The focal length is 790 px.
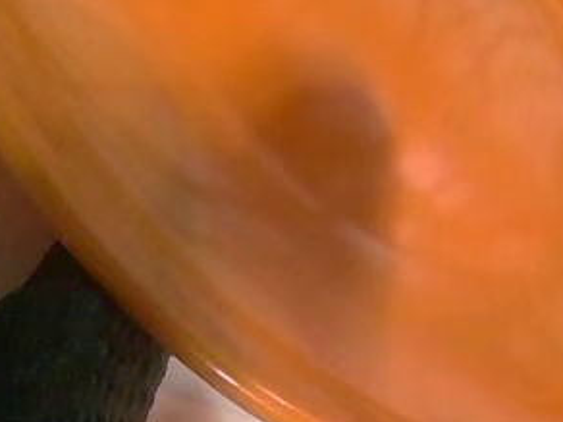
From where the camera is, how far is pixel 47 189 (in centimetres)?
7.8

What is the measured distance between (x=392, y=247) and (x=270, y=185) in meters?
0.029

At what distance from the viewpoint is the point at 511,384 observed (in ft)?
0.488

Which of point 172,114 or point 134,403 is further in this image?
point 172,114

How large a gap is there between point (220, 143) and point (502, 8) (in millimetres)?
130

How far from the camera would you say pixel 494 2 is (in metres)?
0.221

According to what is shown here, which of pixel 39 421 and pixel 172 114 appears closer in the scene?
pixel 39 421

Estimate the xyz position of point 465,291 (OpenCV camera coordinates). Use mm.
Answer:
(37, 17, 154)

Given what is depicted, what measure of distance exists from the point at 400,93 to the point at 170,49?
0.061 metres

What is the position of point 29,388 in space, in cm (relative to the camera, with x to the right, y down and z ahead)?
(-2.1, 1.5, 6.6)

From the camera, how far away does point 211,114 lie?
0.420ft

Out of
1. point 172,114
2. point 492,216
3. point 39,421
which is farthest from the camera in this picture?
point 492,216

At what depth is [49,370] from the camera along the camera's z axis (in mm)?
67

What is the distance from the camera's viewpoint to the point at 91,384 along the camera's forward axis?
70 millimetres

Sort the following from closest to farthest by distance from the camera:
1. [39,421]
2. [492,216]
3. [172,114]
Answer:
1. [39,421]
2. [172,114]
3. [492,216]

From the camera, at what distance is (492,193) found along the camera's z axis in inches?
6.96

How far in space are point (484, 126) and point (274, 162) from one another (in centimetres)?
7.5

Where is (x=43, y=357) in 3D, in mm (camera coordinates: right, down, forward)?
(-20, 13, 68)

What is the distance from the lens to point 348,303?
0.130m

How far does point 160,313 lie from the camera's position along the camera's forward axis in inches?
3.02

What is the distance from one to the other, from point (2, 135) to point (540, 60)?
0.179 m
